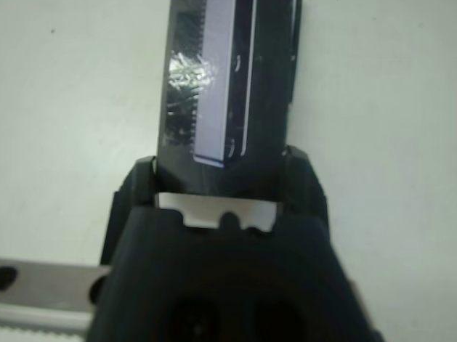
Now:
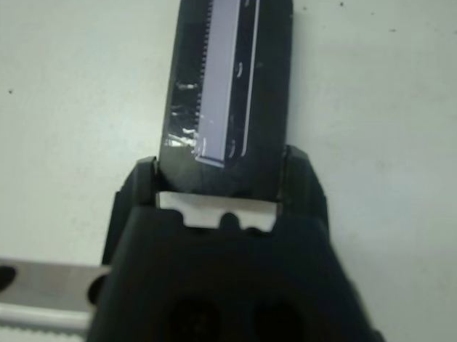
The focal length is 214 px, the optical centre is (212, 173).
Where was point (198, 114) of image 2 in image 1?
moved
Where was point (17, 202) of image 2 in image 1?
[65, 101]
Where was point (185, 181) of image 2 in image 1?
moved
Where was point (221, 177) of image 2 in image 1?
moved
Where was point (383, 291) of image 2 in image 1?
[380, 188]
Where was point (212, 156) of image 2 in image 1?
moved
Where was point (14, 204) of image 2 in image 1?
[61, 103]
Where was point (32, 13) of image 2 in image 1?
out of view
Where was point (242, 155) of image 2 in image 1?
moved
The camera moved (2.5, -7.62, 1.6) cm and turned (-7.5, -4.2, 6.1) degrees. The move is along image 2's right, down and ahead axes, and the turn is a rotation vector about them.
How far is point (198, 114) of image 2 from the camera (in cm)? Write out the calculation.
Same point in image 1: it moved, so can't triangulate
Depth by eye: about 10.1 cm
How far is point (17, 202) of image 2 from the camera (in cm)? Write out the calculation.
Same point in image 1: (65, 101)
Lens distortion: small
Without the rotation = (65, 101) rotated by (7.5, 4.2, -6.1) degrees = (73, 88)
Shift in y = 88 - 202 = -114 px
Pixels from centre = 88 - 173 = -85 px
Depth = (focal length * move down - pixels from centre * move ahead) / shift = (214 * (-7.62) - (-85) * 1.6) / (-114) = (-1630.68 - (-136)) / (-114) = -1494.68 / (-114) = 13.1 cm
